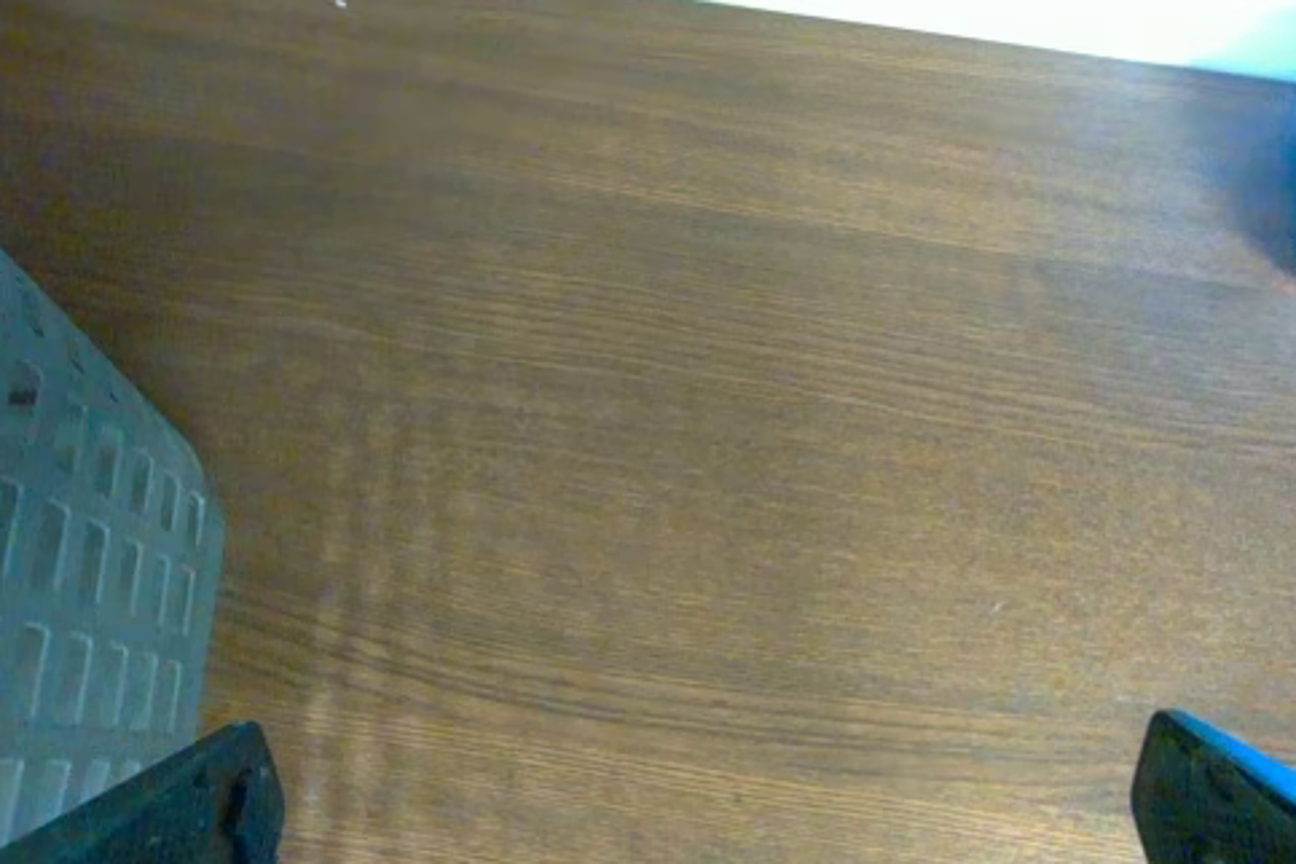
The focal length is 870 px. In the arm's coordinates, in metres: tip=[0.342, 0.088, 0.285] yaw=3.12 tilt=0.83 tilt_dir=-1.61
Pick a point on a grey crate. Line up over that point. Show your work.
Grey crate: at (33, 505)
Where the gripper would land: (695, 788)
Offset right in the image ≈ -0.203 m
Offset up in the image ≈ 0.076 m
Image right, in the arm's axes = (cos(yaw), sin(yaw)) = (cos(3.12), sin(3.12)) = (-1.000, 0.022)
Image up, in the arm's axes = (-sin(yaw), cos(yaw)) = (-0.022, -1.000)
Move = offset right × image right + offset up × image up = -0.203 × (-1.000, 0.022) + 0.076 × (-0.022, -1.000) = (0.201, -0.080) m
Goal = tip + move = (0.342, 0.088) + (0.201, -0.080) = (0.543, 0.008) m
Distance to move = √(0.201² + (-0.080)²) = 0.216 m
Lined up before moving (within 0.02 m)? 0.216 ≥ 0.02, so no
